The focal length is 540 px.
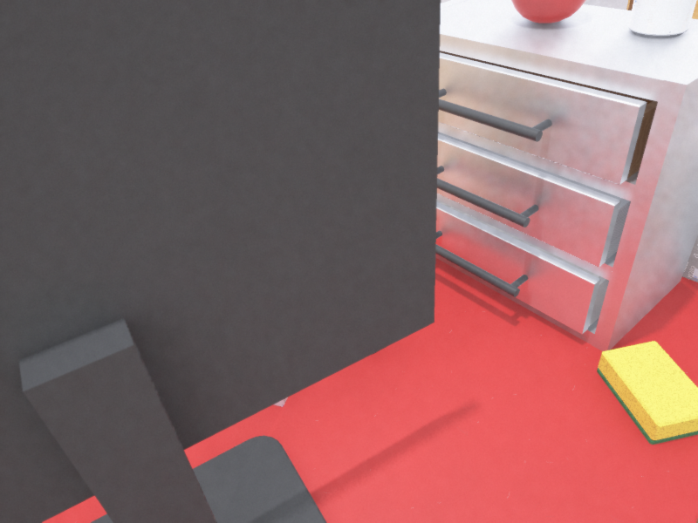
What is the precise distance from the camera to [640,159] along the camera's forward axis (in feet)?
1.682

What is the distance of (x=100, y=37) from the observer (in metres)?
0.234

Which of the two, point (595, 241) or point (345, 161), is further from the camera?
point (595, 241)

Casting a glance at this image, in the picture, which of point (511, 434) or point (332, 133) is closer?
point (332, 133)

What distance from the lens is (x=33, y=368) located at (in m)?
0.282

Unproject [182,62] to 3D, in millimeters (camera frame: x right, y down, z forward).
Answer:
(-78, -94, 257)

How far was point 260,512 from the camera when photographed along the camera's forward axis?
19.35 inches

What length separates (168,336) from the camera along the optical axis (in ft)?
1.086

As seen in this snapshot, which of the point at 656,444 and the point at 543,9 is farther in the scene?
the point at 543,9

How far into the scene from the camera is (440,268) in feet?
2.502

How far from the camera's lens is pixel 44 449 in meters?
0.325

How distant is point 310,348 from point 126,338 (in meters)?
0.144

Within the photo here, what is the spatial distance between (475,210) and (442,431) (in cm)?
26.5

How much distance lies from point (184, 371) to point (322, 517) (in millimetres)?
221

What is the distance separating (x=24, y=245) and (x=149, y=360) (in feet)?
0.343

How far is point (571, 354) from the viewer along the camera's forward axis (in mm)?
621

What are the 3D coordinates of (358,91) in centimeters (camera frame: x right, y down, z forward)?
(0.5, -9.8, 31.4)
